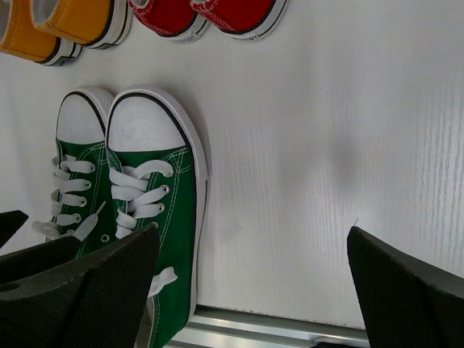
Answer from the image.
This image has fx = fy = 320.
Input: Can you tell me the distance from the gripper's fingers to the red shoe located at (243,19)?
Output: approx. 173 mm
